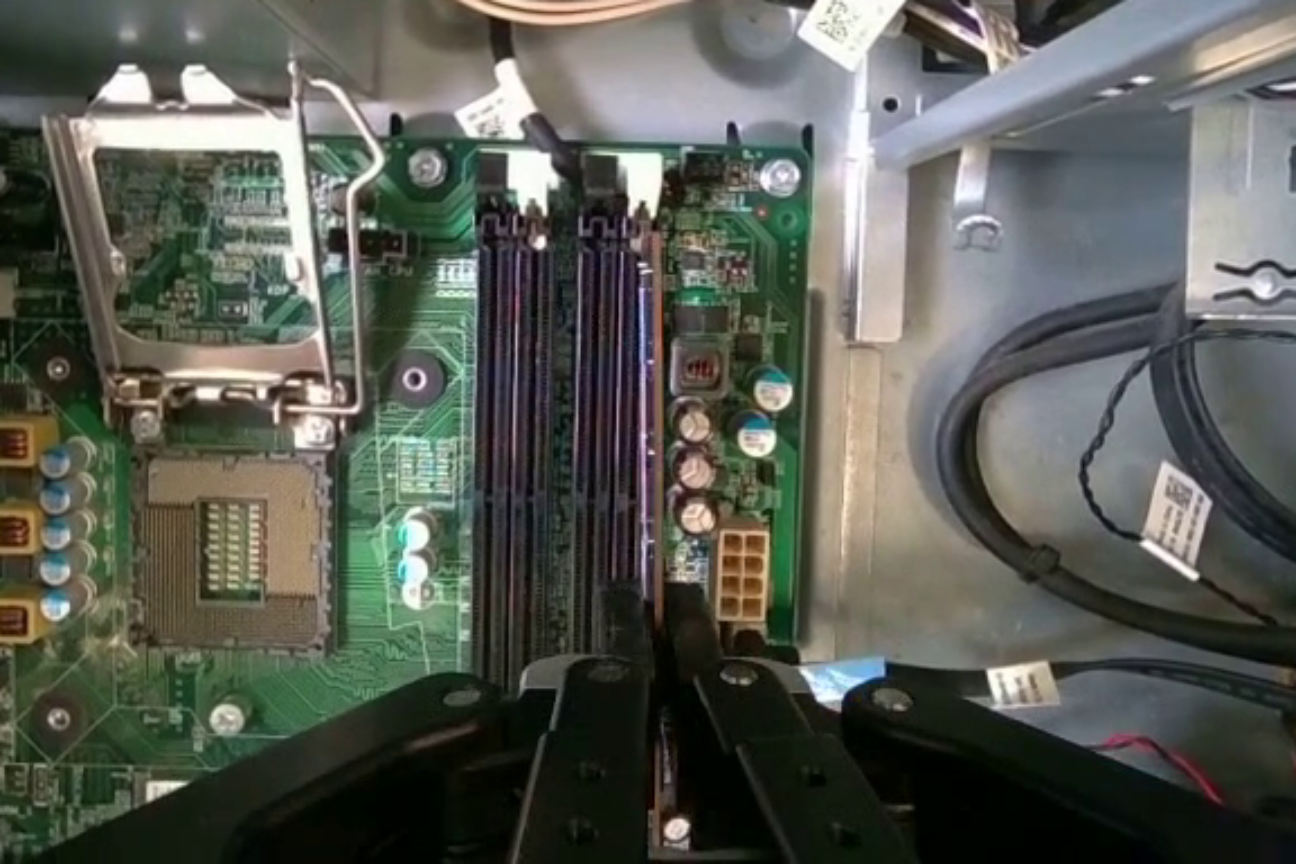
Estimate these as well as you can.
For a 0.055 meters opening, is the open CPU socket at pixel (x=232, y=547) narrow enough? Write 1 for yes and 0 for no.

1

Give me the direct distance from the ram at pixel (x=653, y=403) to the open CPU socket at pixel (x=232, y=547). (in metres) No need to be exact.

~0.09 meters.

